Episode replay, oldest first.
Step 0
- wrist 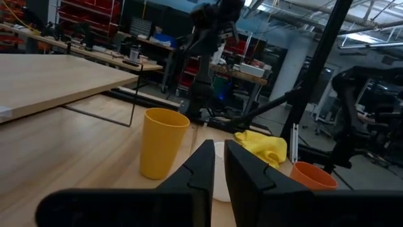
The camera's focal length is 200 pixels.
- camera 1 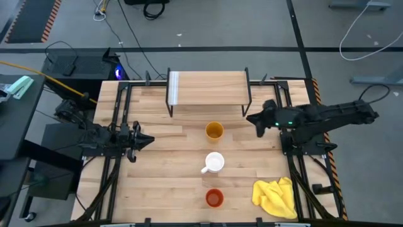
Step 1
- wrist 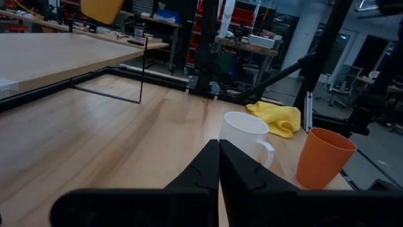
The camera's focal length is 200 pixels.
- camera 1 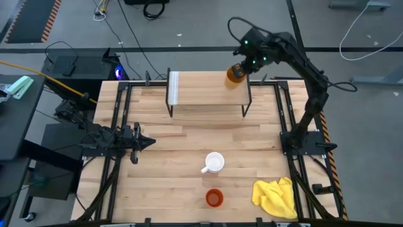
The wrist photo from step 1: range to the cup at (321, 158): 36 cm
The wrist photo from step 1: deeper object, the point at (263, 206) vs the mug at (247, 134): the mug at (247, 134)
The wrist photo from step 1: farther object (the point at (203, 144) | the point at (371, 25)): the point at (371, 25)
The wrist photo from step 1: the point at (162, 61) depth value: 391 cm
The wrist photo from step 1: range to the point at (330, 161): 35 cm
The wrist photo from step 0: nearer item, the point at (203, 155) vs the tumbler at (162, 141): the point at (203, 155)
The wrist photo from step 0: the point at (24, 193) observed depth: 29 cm
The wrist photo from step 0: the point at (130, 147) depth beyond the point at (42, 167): 14 cm
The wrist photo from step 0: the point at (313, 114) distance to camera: 511 cm
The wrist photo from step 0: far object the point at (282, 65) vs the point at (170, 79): the point at (282, 65)
